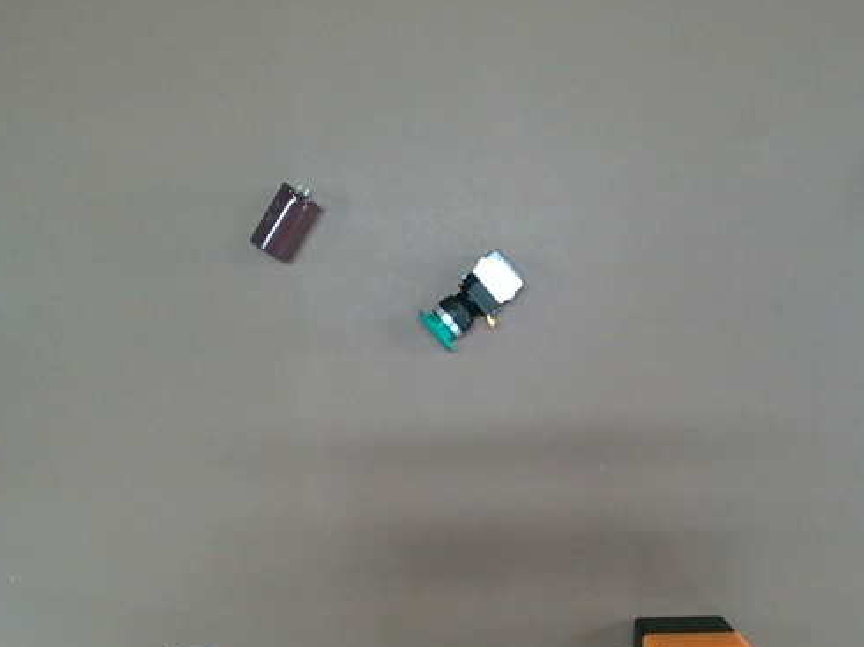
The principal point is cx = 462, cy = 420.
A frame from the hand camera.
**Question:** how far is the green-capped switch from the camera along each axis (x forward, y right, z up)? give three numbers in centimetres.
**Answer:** (50.9, 0.5, 8.8)

